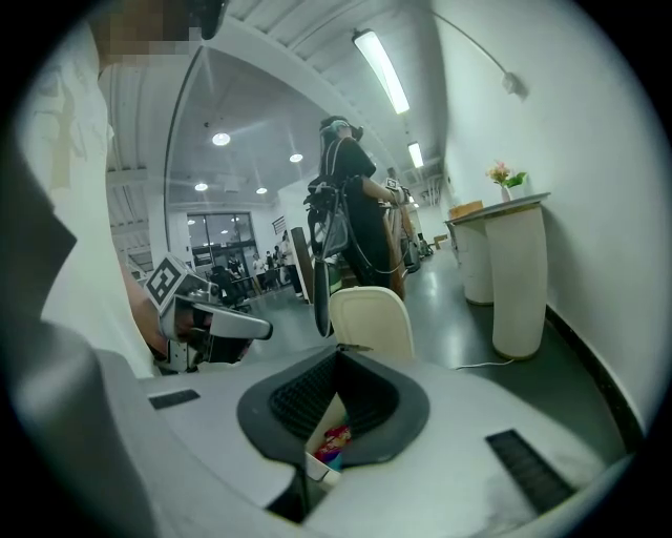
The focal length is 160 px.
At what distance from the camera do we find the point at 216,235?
630.1 cm

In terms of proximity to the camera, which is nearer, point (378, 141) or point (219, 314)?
point (219, 314)

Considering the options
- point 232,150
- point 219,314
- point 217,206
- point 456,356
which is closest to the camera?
point 219,314

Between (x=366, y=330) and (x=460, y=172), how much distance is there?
10.484ft

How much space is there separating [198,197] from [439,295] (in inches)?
342.20

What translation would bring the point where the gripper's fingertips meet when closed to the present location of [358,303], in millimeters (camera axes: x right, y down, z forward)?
(59, 35, 240)

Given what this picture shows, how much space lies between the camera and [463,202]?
2522 millimetres

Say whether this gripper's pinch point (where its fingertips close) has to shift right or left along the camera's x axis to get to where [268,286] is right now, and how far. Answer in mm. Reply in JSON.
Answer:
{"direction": "left", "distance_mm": 2248}

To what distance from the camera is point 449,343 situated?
2.782 ft

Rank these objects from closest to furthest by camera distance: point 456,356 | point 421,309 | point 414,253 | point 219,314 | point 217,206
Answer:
point 219,314 → point 456,356 → point 421,309 → point 414,253 → point 217,206

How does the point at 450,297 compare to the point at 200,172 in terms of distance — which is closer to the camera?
the point at 450,297

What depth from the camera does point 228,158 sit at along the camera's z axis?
13.537ft

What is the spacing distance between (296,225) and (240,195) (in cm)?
600.7

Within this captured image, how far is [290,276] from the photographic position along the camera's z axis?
338.1 centimetres

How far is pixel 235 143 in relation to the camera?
3.650m

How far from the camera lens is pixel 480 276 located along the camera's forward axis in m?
1.038

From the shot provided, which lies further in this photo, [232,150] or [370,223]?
[232,150]

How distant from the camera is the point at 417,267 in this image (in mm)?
3129

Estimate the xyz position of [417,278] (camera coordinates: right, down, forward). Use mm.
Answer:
(1417, 260, 2547)

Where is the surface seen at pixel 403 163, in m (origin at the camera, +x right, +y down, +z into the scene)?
(1.805, -2.653, 3.577)

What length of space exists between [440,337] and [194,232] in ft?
28.099

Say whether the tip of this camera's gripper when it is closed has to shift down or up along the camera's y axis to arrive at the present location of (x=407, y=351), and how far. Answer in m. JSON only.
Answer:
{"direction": "down", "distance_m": 0.133}

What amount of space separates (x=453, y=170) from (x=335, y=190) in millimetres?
3373

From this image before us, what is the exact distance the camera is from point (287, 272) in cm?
340.4

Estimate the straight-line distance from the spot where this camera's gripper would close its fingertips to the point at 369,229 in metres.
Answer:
0.717

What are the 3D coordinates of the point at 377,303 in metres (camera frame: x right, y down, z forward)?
(0.088, 0.082, 0.318)

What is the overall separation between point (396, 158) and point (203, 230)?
797.2 cm
